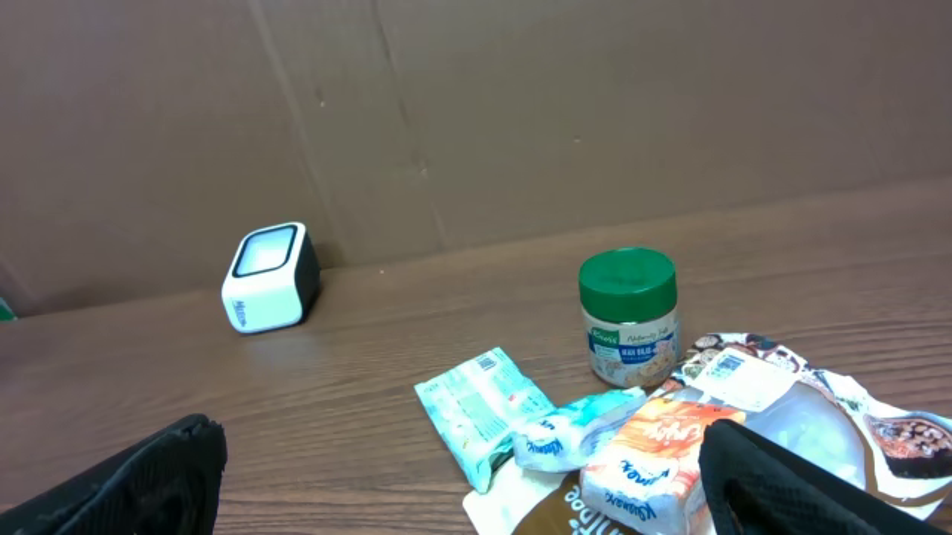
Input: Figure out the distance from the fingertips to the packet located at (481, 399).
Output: 254mm
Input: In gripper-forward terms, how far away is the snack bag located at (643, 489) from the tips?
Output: 76mm
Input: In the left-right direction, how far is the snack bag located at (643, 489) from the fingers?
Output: 73mm right
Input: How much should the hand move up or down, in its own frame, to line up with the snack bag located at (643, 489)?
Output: 102mm down
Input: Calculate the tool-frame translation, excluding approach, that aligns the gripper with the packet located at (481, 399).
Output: 5mm right, then 157mm down
